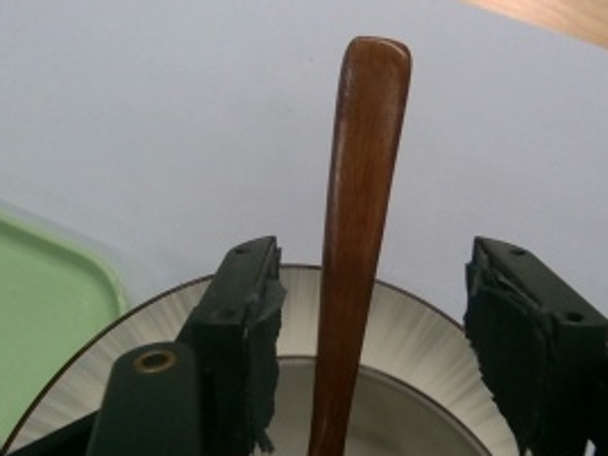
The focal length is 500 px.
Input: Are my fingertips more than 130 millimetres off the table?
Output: no
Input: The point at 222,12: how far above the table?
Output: 0 millimetres
